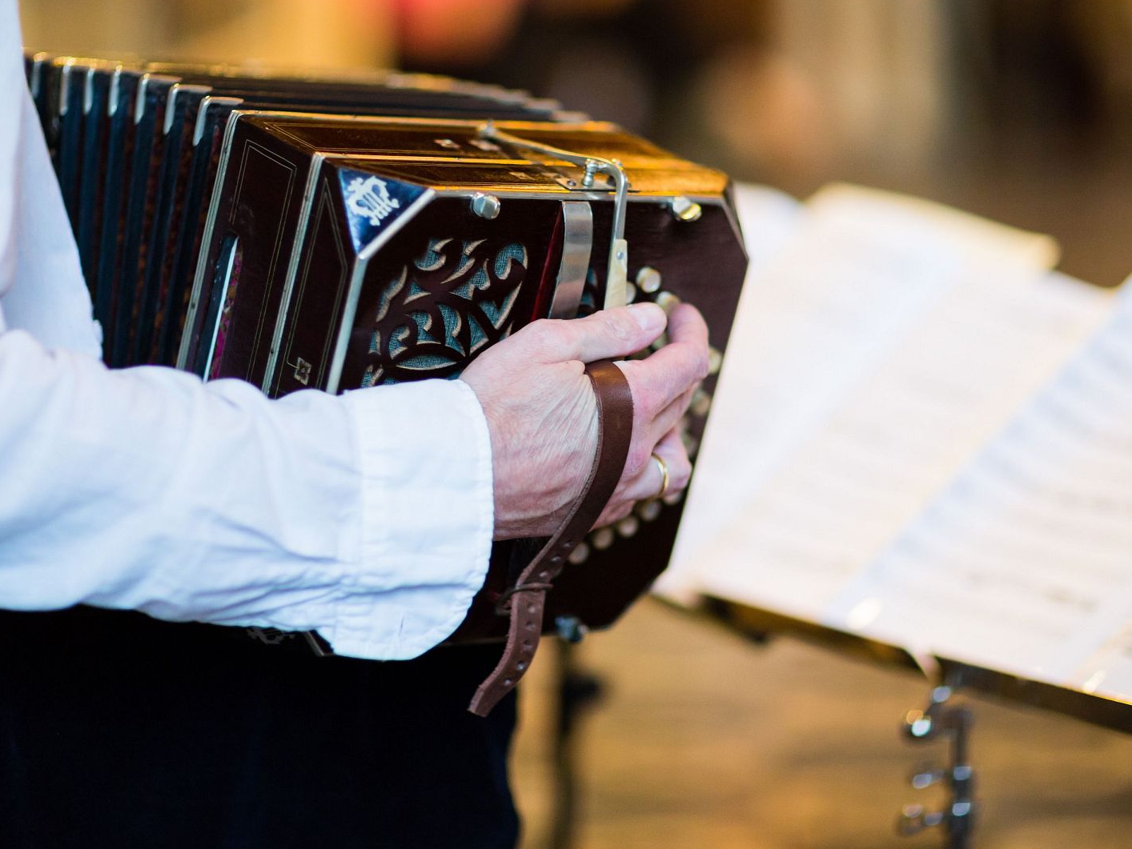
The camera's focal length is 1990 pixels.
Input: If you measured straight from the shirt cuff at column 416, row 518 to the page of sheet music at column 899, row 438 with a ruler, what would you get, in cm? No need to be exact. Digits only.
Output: 42
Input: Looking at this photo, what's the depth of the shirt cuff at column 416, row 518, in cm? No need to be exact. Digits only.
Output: 83
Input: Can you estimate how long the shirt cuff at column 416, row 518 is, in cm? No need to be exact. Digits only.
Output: 12
